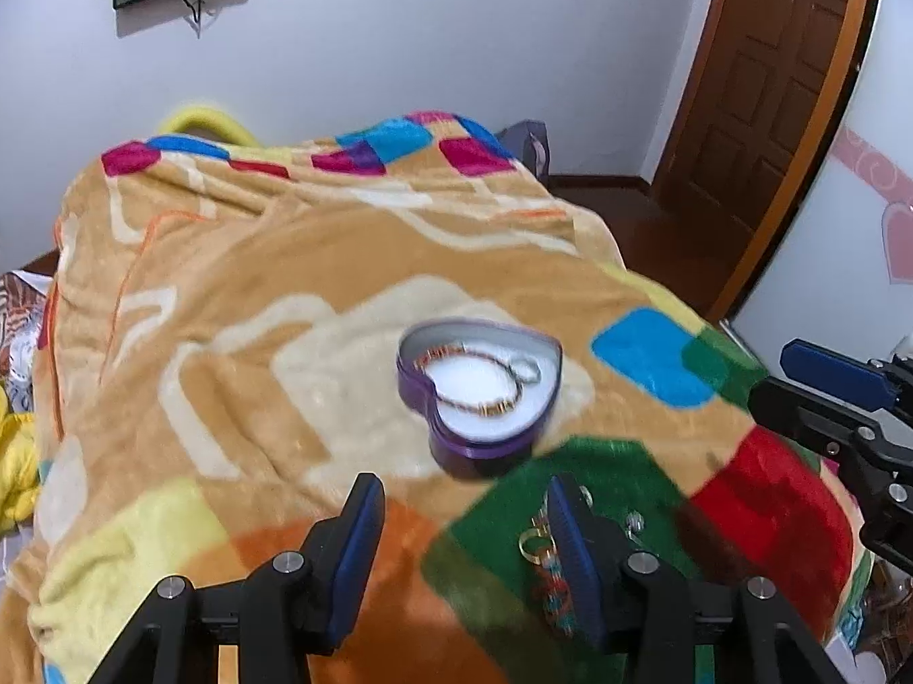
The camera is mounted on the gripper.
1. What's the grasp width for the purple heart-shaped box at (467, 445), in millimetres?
91
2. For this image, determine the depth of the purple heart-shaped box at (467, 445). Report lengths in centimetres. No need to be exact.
20
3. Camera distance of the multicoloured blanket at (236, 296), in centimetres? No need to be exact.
28
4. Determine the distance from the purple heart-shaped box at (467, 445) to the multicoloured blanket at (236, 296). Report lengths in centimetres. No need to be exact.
22
